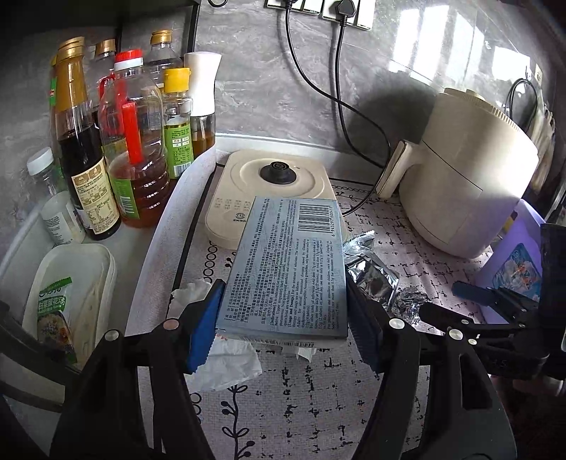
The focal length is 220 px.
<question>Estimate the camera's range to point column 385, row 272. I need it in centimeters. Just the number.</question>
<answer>21.3</answer>
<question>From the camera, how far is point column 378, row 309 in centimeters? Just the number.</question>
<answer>8.4</answer>
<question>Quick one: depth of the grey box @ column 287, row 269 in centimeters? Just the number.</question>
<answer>11.5</answer>
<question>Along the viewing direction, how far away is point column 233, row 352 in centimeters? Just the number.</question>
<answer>15.5</answer>
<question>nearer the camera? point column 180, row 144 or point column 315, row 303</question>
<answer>point column 315, row 303</answer>
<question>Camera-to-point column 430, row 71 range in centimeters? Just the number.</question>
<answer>27.4</answer>
